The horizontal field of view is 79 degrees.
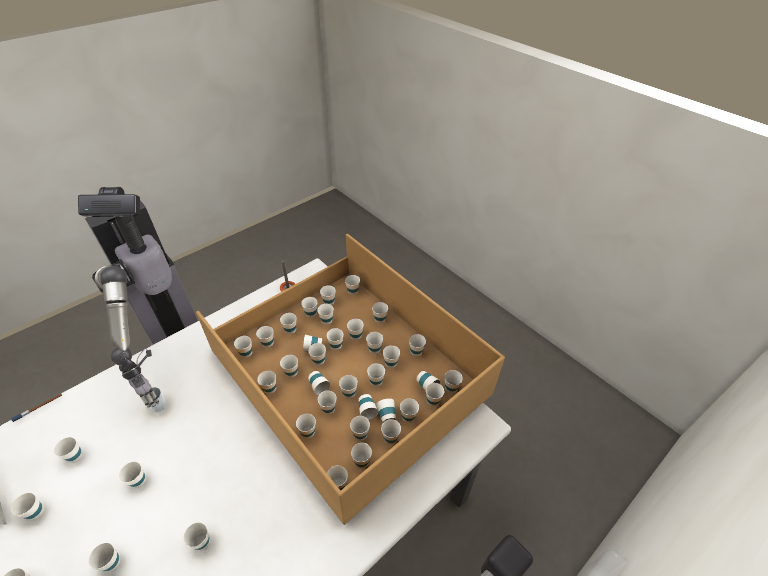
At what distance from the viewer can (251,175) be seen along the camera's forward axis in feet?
11.874

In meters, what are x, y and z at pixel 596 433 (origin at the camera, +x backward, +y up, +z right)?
(-2.580, -0.809, 1.181)

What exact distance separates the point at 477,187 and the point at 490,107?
50.4 cm

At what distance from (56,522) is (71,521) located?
48mm

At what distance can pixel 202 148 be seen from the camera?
323.1 cm

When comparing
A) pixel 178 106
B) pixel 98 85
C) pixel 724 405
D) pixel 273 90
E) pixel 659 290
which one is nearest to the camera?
pixel 724 405

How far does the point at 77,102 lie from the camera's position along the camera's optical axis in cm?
259.5

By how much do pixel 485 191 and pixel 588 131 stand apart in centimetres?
76.6

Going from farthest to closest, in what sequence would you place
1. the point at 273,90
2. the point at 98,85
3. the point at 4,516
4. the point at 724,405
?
the point at 273,90 → the point at 98,85 → the point at 724,405 → the point at 4,516

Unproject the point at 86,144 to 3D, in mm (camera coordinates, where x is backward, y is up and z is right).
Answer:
(-2740, 847, -1756)

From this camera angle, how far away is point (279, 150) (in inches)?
144.27

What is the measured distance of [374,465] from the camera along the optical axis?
4.661 ft

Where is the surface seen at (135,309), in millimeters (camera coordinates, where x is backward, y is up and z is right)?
(-2301, -107, -1232)

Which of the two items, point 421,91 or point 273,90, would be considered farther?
point 273,90

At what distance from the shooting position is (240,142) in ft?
11.154

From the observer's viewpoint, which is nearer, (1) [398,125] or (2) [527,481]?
(2) [527,481]

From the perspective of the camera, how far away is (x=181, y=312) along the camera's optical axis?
8.215ft

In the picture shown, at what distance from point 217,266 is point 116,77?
4.474ft

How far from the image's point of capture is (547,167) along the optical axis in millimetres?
2424

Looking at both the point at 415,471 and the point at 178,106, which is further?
the point at 178,106

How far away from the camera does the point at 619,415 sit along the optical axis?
8.725 ft

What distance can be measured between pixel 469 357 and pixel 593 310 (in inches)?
45.05

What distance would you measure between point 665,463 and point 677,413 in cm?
40.2
